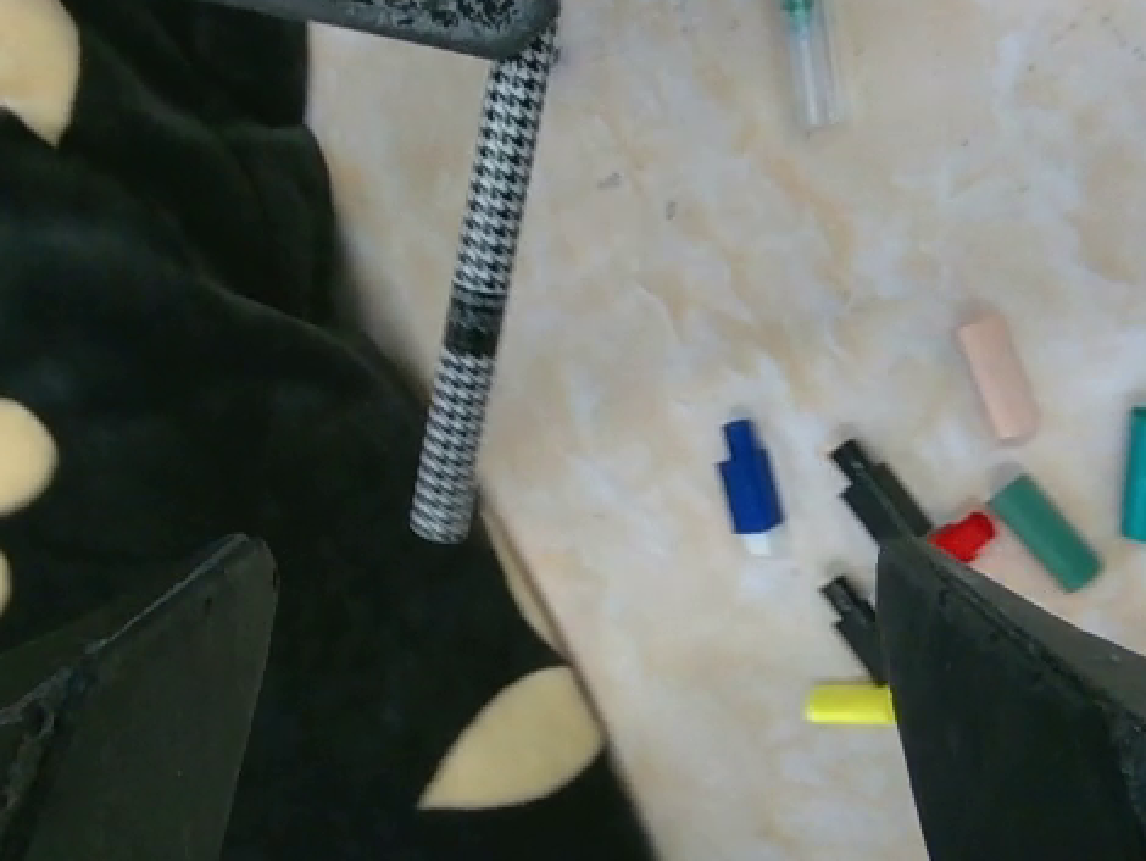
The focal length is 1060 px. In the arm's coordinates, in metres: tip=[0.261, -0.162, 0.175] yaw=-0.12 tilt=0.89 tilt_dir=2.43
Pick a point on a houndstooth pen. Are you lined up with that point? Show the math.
Houndstooth pen: pixel (484, 264)
Where the gripper would land if lowered straight down: (1060, 322)
Gap right in the picture ≈ -0.037 m
Gap up in the picture ≈ 0.035 m
Picture right, in the arm's axes = (cos(yaw), sin(yaw)) = (cos(-0.12), sin(-0.12)) = (0.993, -0.120)
Picture up, in the arm's axes = (-sin(yaw), cos(yaw)) = (0.120, 0.993)
Move = gap right × picture right + gap up × picture up = -0.037 × (0.993, -0.120) + 0.035 × (0.120, 0.993) = (-0.033, 0.039) m
New position = tip + move = (0.261, -0.162) + (-0.033, 0.039) = (0.228, -0.123) m
Length of the move = √((-0.033)² + 0.039²) = 0.051 m
Lined up (within 0.02 m)? 0.051 ≥ 0.02, so no
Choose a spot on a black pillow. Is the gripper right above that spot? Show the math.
Black pillow: pixel (84, 315)
Where the gripper would land if lowered straight down: (1060, 322)
Gap right in the picture ≈ -0.266 m
Gap up in the picture ≈ -0.029 m
Picture right, in the arm's axes = (cos(yaw), sin(yaw)) = (cos(-0.12), sin(-0.12)) = (0.993, -0.120)
Picture up, in the arm's axes = (-sin(yaw), cos(yaw)) = (0.120, 0.993)
Move = gap right × picture right + gap up × picture up = -0.266 × (0.993, -0.120) + (-0.029) × (0.120, 0.993) = (-0.268, 0.003) m
New position = tip + move = (0.261, -0.162) + (-0.268, 0.003) = (-0.007, -0.159) m
Length of the move = √((-0.268)² + 0.003²) = 0.268 m
Lined up (within 0.02 m)? 0.268 ≥ 0.02, so no
